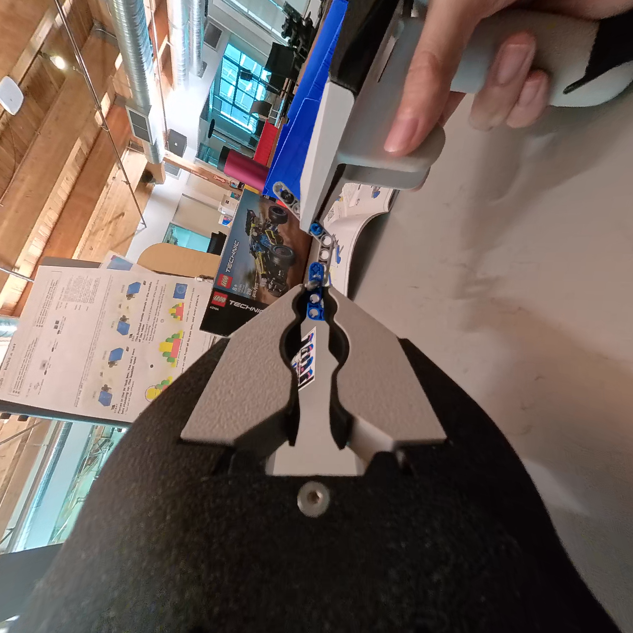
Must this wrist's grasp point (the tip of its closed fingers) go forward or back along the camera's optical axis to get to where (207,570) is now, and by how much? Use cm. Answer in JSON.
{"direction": "back", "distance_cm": 11.1}

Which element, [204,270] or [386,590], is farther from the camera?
[204,270]

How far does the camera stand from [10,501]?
424.3cm

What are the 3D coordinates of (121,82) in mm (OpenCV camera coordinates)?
(-3364, -4028, 4573)

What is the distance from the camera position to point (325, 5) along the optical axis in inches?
94.45

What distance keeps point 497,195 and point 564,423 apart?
0.134 metres

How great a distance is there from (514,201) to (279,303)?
15.1cm

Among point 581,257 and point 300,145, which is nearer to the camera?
point 581,257

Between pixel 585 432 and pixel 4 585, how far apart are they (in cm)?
220.2

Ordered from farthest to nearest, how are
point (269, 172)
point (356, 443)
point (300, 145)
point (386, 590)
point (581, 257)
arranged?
1. point (269, 172)
2. point (300, 145)
3. point (581, 257)
4. point (356, 443)
5. point (386, 590)

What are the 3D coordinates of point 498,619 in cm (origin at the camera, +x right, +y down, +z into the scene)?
(2.6, 4.3, 3.8)

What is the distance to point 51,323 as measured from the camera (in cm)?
53.9

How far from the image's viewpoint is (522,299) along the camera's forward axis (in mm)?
136

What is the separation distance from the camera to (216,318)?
16.07 inches

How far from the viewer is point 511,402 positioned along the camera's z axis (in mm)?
126

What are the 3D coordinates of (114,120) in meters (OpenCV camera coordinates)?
(-3.693, -3.590, 4.857)

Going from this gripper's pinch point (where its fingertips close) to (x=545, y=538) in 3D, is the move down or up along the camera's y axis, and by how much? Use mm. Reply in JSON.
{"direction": "down", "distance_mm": 55}

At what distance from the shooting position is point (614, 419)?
9.6 cm

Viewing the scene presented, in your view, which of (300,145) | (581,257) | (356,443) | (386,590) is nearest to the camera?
(386,590)

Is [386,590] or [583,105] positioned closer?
[386,590]

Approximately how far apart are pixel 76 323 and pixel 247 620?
26.63 inches

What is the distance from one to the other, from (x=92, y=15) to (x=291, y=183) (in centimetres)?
598.1

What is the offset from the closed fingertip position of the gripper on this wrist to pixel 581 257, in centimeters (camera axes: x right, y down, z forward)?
(11.8, -1.2, -3.4)

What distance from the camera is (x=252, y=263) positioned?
442 mm

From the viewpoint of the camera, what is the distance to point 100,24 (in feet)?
12.675

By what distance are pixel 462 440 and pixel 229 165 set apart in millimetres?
727

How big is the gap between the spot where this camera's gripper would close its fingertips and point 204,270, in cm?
44.6
